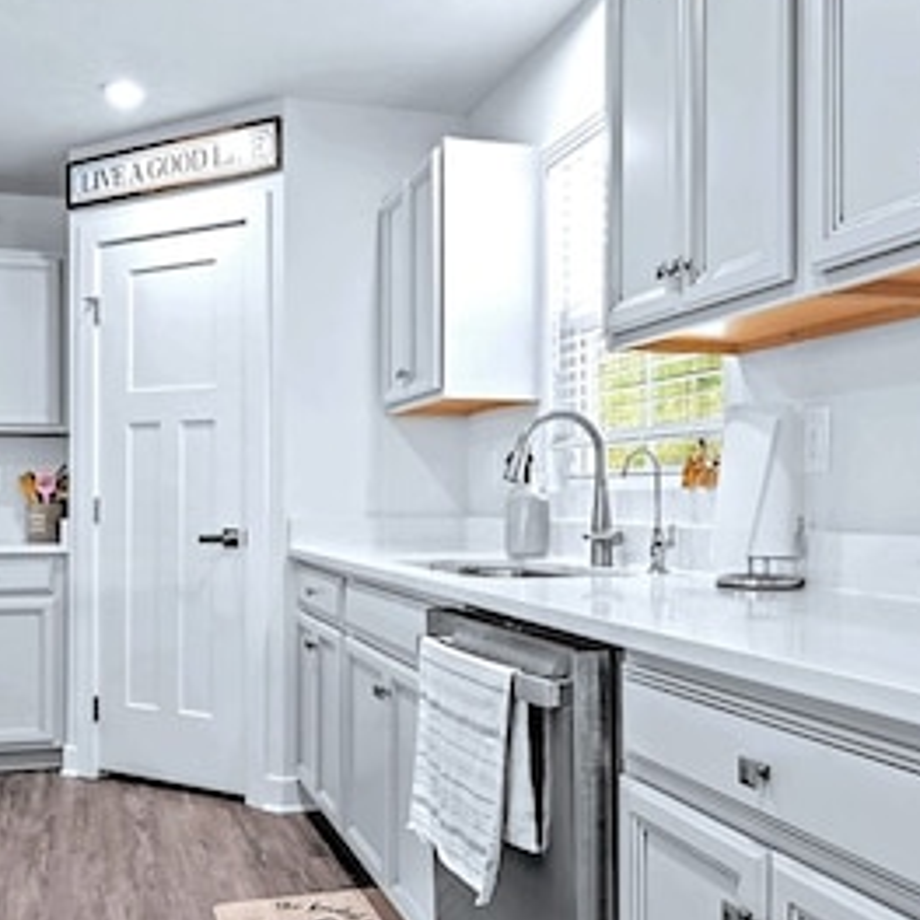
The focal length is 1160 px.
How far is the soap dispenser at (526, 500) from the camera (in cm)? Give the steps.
Opposite edges: (527, 451), (526, 561)
Actual size ≈ 29.1 cm
Size in the image = √((527 - 526)² + (561 - 451)²) = 110 px
Depth = focal length · actual size / size in the image = 1160 · 29.1 / 110 = 306.9 cm
